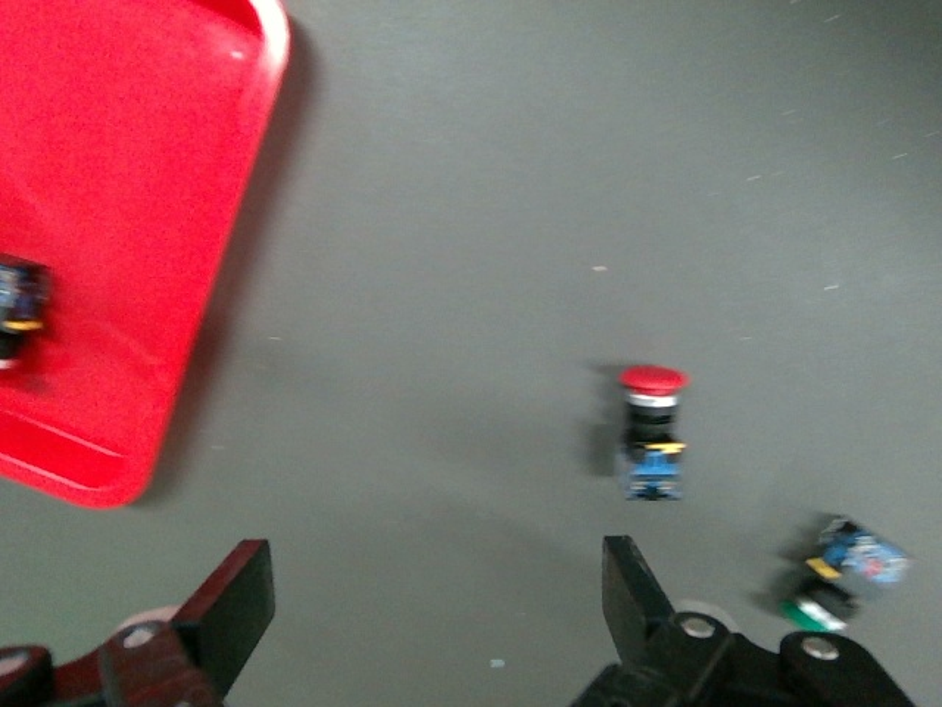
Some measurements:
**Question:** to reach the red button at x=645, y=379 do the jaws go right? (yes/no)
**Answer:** Yes

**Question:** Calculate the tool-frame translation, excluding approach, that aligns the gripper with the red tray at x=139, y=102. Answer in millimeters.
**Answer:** Left: 190 millimeters and up: 199 millimeters

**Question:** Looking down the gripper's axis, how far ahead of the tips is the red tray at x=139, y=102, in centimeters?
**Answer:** Around 18.9 centimeters

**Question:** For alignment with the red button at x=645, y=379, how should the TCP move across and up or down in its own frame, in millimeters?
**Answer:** Right: 110 millimeters and up: 36 millimeters

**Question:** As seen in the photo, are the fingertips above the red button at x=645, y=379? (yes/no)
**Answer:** No

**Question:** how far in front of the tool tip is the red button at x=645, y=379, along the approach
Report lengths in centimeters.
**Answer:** Around 17.6 centimeters

